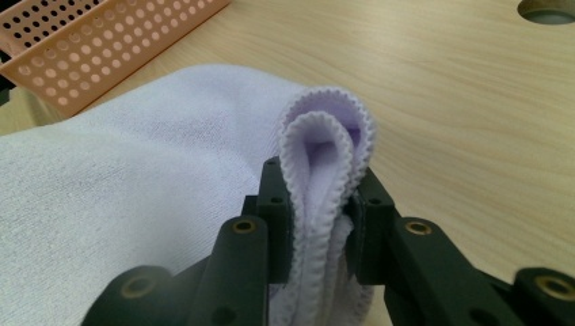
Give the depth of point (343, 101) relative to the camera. 9.3 centimeters from the camera.
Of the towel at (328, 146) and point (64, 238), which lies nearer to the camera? The towel at (328, 146) is closest.
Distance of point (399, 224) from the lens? That's 7.1 centimeters.
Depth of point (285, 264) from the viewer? The camera is 7.8 centimeters from point (285, 264).
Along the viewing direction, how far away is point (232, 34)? It's about 36.8 centimeters away.
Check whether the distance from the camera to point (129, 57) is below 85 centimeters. Yes.
